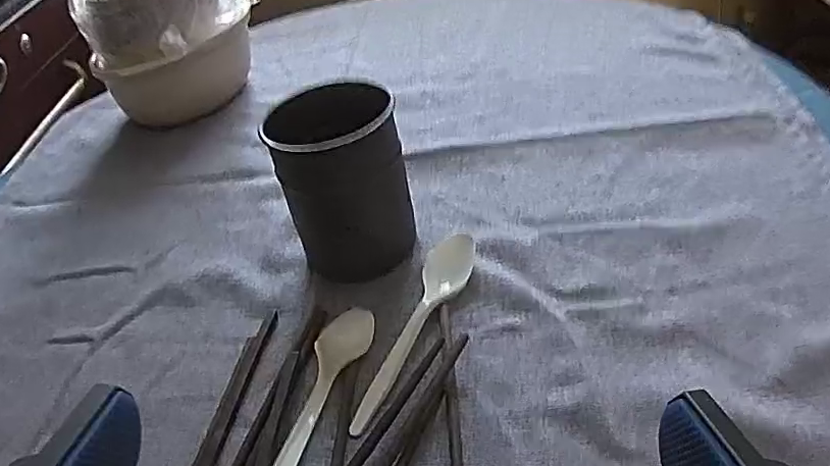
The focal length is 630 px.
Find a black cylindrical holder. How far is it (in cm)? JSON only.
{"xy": [343, 193], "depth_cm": 35.3}
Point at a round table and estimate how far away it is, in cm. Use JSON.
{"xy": [690, 222], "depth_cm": 37.3}
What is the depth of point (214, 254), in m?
0.437
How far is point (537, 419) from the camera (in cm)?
28.9
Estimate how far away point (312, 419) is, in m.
0.312
